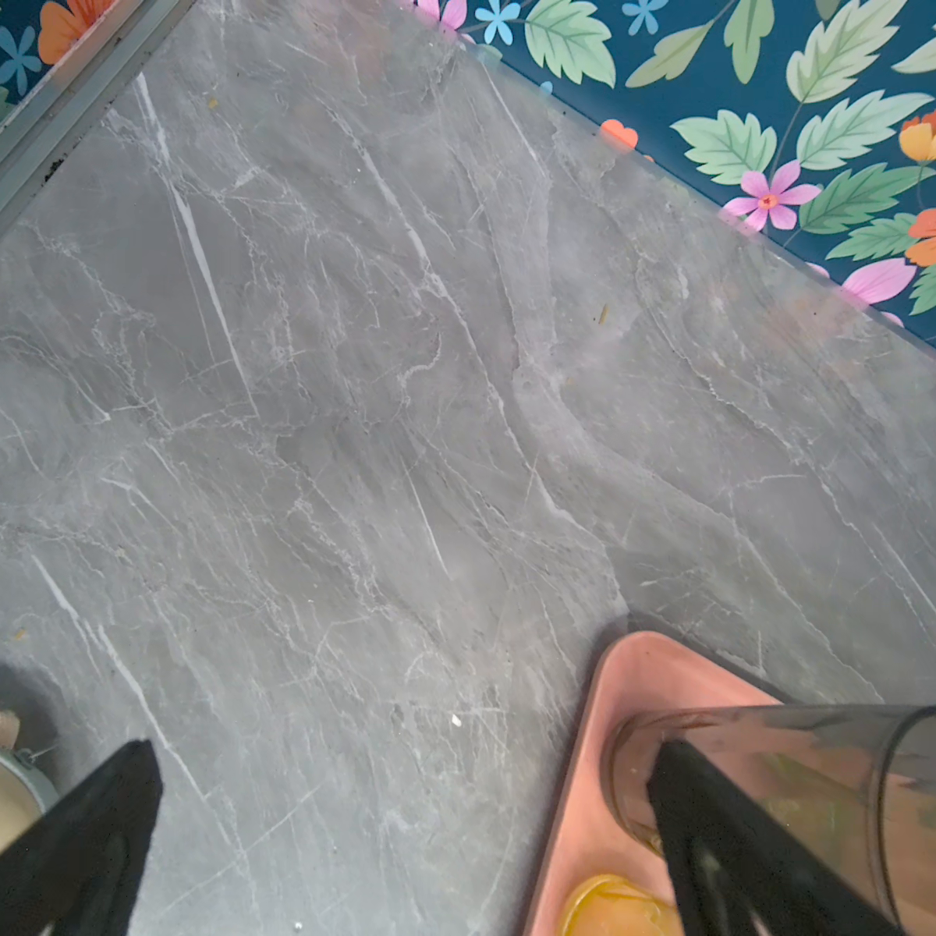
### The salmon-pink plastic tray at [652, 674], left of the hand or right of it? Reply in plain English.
Relative to my fingers, the salmon-pink plastic tray at [652, 674] is on my right.

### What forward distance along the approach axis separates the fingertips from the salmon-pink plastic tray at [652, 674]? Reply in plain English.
Along the tool axis, the salmon-pink plastic tray at [652, 674] sits beyond the tool tip by 149 millimeters.

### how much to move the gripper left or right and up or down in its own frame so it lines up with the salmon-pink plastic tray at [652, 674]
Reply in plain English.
Aligning the claw with the salmon-pink plastic tray at [652, 674] in the gripper's own frame takes 130 millimeters to the right and 137 millimeters down.

